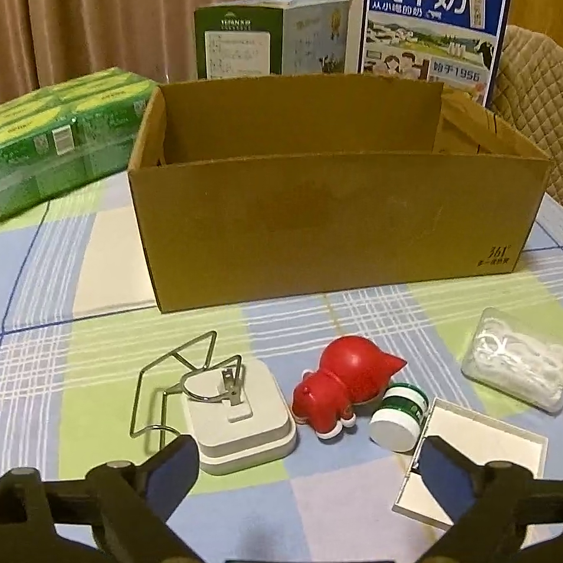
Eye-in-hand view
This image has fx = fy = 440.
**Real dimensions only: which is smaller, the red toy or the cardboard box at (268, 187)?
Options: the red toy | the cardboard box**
the red toy

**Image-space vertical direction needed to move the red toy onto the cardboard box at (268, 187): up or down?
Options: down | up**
up

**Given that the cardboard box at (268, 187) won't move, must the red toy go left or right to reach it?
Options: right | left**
left

